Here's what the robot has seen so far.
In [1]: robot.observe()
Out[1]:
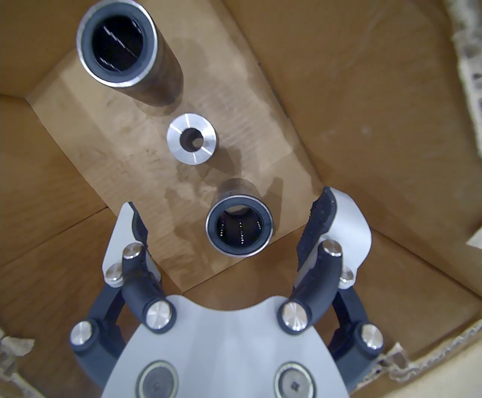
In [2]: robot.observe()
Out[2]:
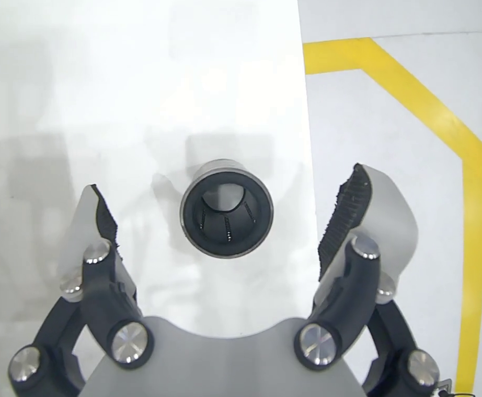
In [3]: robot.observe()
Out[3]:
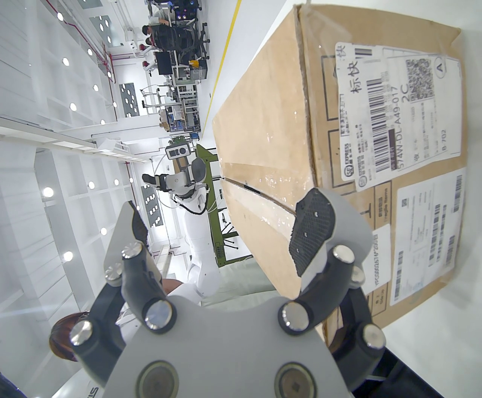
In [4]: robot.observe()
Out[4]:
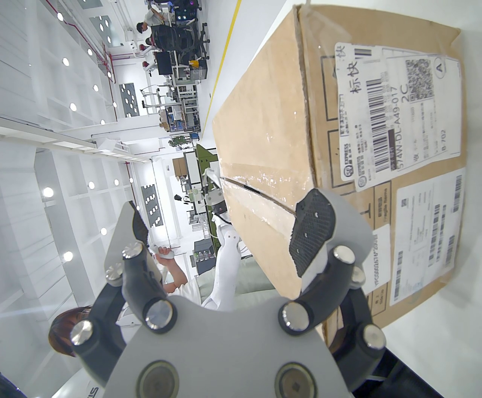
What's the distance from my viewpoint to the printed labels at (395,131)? 0.105 m.
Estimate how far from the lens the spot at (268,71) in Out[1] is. 0.158 m.
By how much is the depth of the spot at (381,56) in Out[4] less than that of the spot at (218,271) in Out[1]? 0.132 m.
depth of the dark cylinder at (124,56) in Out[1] 0.136 m.
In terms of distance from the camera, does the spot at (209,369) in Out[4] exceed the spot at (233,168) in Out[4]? No.
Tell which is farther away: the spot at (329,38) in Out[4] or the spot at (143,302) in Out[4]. The spot at (329,38) in Out[4].
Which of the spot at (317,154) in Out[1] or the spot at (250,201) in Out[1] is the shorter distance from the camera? The spot at (250,201) in Out[1].
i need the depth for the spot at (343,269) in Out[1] 0.074 m.
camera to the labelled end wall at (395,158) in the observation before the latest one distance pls 0.108 m.
